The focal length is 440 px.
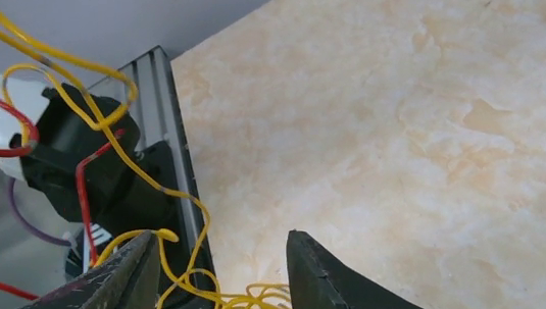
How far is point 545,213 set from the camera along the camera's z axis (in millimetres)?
289

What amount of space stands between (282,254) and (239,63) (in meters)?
0.266

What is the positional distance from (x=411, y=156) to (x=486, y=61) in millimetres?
107

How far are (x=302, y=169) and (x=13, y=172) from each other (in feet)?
0.759

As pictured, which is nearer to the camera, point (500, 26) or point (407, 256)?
point (407, 256)

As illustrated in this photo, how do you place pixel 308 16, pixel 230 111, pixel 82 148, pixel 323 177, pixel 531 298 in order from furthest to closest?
pixel 308 16, pixel 230 111, pixel 323 177, pixel 82 148, pixel 531 298

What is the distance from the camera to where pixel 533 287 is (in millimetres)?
265

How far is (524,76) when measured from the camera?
358mm

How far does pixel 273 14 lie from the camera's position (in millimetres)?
561

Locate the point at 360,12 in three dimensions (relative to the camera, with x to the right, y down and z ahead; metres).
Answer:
(0.093, -0.152, 0.492)

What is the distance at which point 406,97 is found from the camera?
39.4 centimetres

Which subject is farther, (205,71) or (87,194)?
(205,71)

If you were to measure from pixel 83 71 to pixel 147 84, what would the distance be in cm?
11.9

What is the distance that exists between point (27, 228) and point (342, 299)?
19.28 inches

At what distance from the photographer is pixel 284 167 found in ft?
1.313

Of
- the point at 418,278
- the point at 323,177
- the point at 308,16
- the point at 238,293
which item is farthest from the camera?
the point at 308,16

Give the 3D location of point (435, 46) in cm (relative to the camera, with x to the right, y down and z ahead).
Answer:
(14.6, -9.7, 41.7)

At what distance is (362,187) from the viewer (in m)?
0.355

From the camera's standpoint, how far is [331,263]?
0.111 metres

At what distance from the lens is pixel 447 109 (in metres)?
0.368

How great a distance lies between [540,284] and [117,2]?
0.553 m

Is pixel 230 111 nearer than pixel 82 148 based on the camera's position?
No

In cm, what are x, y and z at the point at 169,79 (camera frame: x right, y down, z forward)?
(-13.8, -10.0, 58.3)
